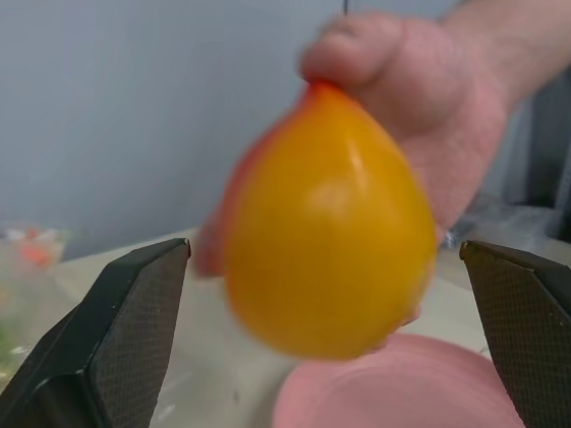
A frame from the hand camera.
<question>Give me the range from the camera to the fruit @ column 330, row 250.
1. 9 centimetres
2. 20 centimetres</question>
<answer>1</answer>
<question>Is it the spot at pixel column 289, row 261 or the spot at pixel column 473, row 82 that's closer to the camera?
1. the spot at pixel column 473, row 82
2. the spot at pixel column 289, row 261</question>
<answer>2</answer>
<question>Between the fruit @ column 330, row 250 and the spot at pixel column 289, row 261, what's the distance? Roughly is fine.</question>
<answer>1 centimetre</answer>
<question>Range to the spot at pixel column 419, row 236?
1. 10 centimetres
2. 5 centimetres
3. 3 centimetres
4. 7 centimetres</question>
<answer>1</answer>
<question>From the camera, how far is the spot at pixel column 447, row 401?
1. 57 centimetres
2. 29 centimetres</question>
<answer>2</answer>
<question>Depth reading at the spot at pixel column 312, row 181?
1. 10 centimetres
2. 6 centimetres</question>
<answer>1</answer>
